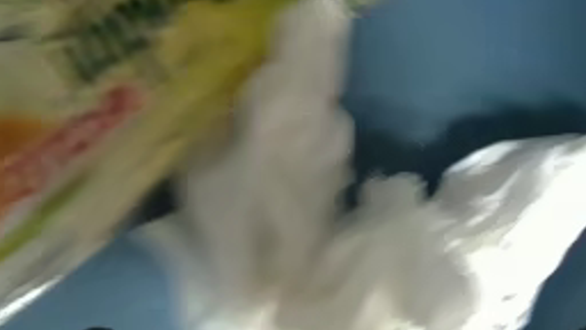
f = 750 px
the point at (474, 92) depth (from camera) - 6.2 inches
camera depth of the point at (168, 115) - 5.5 inches
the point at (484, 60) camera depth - 6.0 inches
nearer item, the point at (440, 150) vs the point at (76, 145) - the point at (76, 145)
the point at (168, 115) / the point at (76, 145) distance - 0.7 inches
